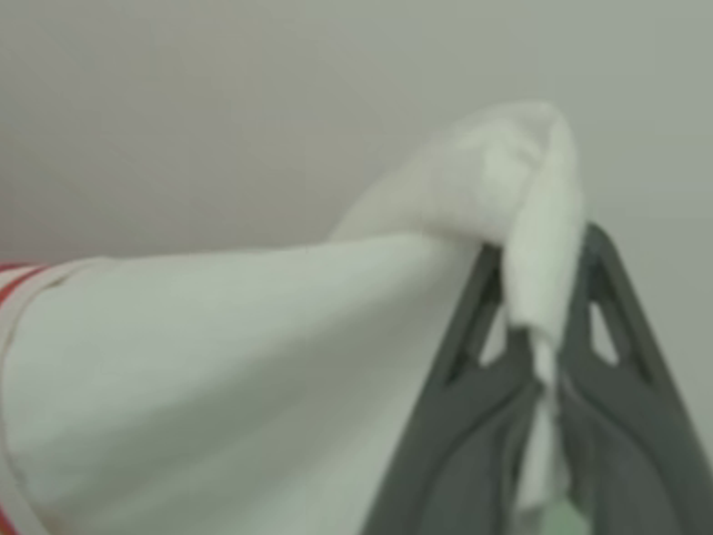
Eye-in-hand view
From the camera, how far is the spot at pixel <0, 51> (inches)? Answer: 13.2 in
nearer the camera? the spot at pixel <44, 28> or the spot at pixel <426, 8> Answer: The spot at pixel <426, 8>
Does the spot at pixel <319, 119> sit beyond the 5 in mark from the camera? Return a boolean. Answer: True
